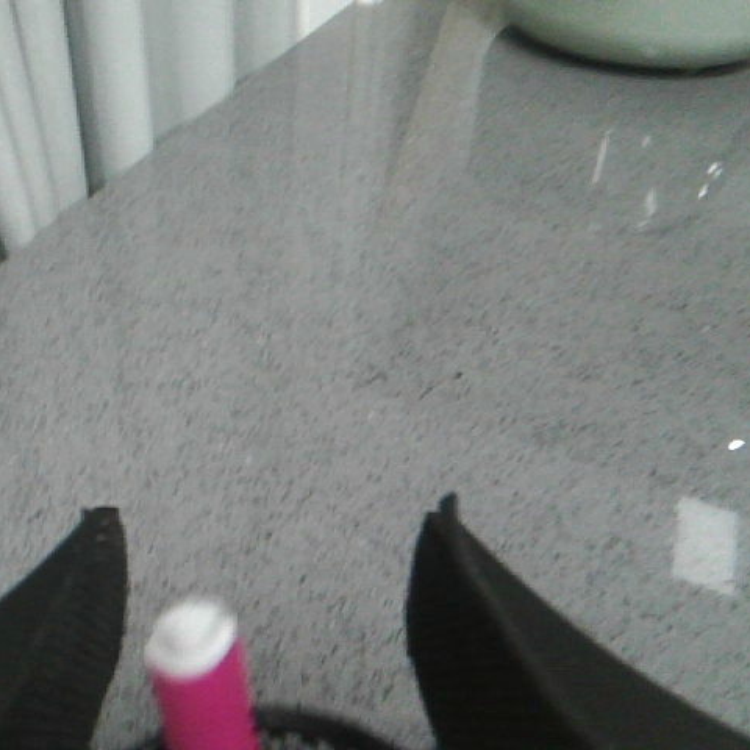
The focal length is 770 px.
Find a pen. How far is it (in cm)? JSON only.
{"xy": [202, 688], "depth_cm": 12.4}
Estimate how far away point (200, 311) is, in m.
0.395
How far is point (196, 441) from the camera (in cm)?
32.6
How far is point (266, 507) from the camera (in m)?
0.300
